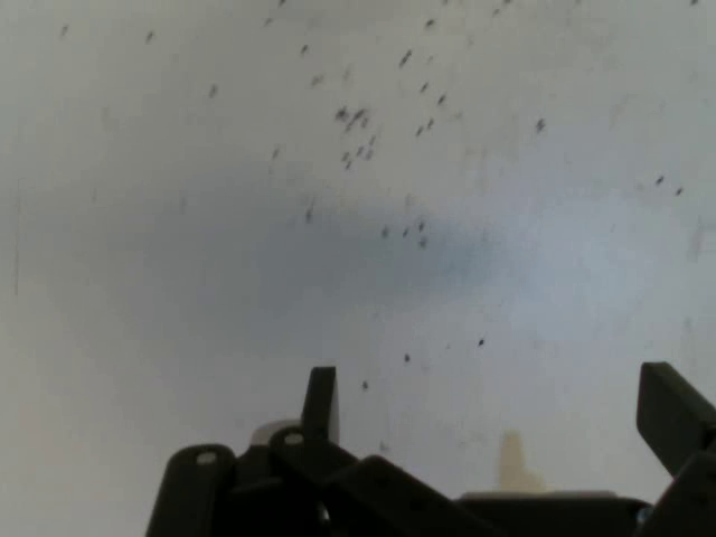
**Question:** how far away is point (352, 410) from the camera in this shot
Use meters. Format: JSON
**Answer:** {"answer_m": 0.311}

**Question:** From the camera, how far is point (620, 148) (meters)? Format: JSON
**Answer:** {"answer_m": 0.320}

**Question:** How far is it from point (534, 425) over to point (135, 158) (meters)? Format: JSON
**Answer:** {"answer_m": 0.233}

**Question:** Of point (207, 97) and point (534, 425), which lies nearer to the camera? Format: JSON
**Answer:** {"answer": "point (534, 425)"}

